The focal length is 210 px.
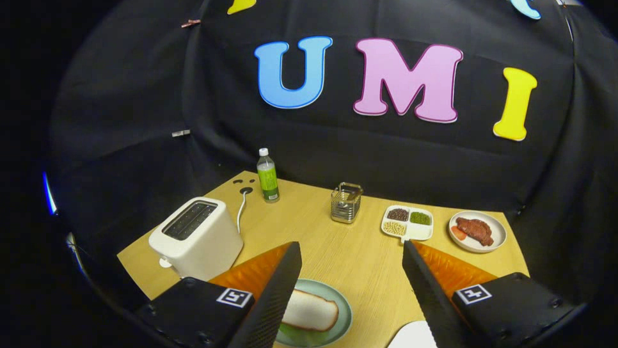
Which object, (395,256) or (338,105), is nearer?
(395,256)

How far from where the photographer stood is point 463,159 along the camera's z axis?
563mm

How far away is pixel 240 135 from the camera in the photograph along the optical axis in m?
0.938

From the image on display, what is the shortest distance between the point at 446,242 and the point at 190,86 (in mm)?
1349

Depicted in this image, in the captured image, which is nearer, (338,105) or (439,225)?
(439,225)

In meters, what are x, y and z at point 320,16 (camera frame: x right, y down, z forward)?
(-0.002, -0.635, 0.546)

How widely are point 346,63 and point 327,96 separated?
0.148 meters

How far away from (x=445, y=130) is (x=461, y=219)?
1.080ft

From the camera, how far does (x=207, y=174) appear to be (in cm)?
112.8

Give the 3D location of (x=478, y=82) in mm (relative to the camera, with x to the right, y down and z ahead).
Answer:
(506, -327, 428)

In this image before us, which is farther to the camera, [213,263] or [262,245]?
[262,245]

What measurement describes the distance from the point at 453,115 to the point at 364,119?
29.8 centimetres

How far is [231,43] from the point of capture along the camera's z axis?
2.442 feet

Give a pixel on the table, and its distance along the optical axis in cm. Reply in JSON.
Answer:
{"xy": [354, 258], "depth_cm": 47.3}

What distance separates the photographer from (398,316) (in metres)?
0.295

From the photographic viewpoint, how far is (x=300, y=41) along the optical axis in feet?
2.037

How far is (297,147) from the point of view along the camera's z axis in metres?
0.826

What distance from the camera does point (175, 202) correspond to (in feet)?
3.279
